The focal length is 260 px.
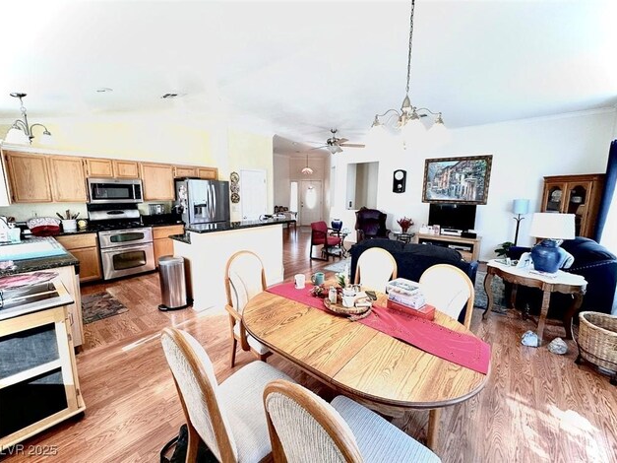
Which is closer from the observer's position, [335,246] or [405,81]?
[405,81]

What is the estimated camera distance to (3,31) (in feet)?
5.59

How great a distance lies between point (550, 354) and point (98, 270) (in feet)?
19.1

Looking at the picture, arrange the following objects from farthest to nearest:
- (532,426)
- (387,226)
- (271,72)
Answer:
(387,226) → (271,72) → (532,426)

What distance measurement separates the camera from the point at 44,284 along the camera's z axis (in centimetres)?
174

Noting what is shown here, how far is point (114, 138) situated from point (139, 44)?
123 inches

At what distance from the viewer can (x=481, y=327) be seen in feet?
9.48

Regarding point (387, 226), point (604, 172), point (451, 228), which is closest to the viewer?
point (604, 172)

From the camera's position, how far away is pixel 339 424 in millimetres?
615

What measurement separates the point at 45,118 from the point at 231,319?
443 centimetres

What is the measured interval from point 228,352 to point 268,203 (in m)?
4.18

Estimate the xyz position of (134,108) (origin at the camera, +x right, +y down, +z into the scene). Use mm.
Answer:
(-2620, -1846, 3910)

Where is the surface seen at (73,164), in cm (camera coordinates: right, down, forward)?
(-356, -102, 394)

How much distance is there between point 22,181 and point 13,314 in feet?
11.3

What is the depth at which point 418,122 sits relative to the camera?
1740mm

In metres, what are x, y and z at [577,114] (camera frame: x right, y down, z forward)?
(4.48, -1.94, 4.25)

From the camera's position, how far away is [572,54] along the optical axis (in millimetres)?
2422

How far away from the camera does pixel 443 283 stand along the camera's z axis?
1.89 m

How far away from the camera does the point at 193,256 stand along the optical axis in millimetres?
3187

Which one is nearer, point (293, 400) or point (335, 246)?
point (293, 400)

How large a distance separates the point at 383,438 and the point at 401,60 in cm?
303

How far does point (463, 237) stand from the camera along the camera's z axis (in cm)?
527

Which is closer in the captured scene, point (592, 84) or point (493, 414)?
point (493, 414)
